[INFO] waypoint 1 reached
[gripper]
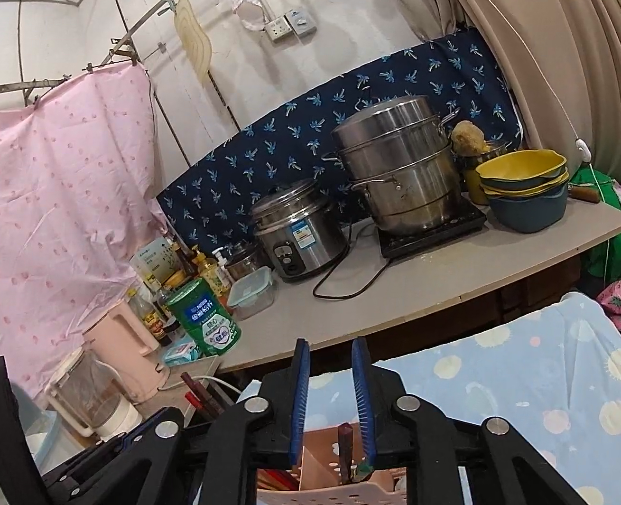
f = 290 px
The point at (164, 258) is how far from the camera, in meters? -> about 1.131 m
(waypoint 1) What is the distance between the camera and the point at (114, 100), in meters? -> about 0.905 m
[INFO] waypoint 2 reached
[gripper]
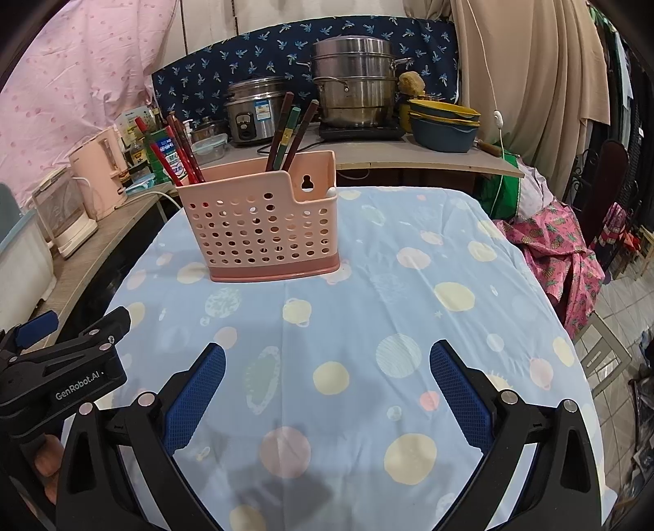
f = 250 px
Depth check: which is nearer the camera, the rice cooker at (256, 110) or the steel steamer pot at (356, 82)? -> the steel steamer pot
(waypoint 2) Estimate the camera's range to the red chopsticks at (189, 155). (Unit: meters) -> about 0.262 m
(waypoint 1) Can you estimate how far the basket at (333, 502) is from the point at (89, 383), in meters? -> about 0.767 m
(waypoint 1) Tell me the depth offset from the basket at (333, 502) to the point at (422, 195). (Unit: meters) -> about 0.455 m
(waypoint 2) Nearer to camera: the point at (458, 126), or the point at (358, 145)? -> the point at (458, 126)
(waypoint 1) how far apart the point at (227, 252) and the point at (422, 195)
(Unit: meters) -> about 0.846 m
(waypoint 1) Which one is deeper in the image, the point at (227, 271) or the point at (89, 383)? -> the point at (227, 271)
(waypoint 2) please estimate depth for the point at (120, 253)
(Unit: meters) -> about 0.507 m
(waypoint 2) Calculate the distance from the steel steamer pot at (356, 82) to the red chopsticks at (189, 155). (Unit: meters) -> about 0.588 m
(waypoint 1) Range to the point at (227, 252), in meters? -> about 1.212 m
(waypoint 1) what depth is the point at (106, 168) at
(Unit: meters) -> about 0.888 m
